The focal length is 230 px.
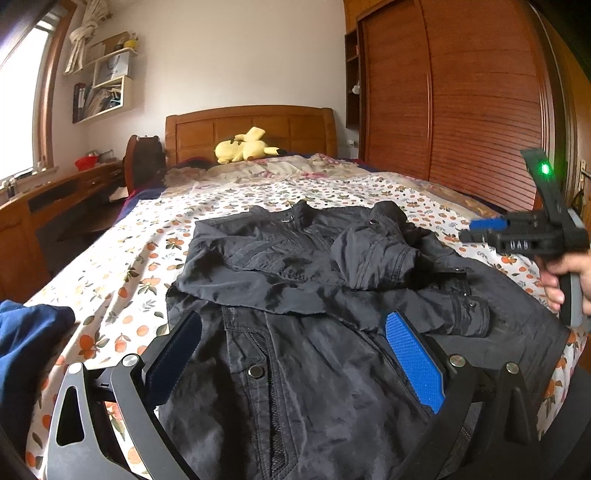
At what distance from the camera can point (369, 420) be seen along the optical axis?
0.137 m

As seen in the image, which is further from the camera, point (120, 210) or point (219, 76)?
point (219, 76)

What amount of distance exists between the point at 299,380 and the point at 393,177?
40.37 inches

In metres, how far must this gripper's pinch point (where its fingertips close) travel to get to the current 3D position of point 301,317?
0.145

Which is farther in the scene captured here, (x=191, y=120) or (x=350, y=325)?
(x=191, y=120)

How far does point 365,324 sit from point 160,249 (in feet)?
1.432

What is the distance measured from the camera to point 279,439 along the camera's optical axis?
0.131m

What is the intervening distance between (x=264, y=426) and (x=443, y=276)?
306 millimetres

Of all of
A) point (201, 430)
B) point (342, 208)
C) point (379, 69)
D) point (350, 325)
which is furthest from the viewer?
point (379, 69)

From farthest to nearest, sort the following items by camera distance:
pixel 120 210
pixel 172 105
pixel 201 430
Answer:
pixel 172 105, pixel 120 210, pixel 201 430

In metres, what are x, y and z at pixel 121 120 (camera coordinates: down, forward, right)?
(-1.140, 1.341, -1.535)

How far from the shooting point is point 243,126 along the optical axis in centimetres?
164.6

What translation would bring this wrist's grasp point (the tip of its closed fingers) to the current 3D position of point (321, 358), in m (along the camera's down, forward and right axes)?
(0.078, 0.082, 0.029)

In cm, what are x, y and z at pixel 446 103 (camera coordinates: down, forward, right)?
(-74.3, 78.8, 78.3)

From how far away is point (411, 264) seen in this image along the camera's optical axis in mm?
255

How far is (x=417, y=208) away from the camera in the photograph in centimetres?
69.0

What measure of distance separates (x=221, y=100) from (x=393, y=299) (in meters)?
2.006

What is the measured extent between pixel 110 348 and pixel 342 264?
1.157 ft

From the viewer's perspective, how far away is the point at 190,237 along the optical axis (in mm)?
521

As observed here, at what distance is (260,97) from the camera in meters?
1.648

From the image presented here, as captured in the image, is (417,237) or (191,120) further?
(191,120)

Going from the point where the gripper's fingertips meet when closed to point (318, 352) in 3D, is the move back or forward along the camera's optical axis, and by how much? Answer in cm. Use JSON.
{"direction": "forward", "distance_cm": 9.0}

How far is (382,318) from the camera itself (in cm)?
24.1

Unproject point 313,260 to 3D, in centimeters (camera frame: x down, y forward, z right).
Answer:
(2.1, 39.0, 3.4)

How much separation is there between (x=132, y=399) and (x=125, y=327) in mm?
282

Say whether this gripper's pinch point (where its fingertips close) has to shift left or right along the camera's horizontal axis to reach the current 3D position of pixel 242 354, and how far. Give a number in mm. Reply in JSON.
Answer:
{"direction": "left", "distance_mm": 53}

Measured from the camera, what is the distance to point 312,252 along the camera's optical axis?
0.419 meters
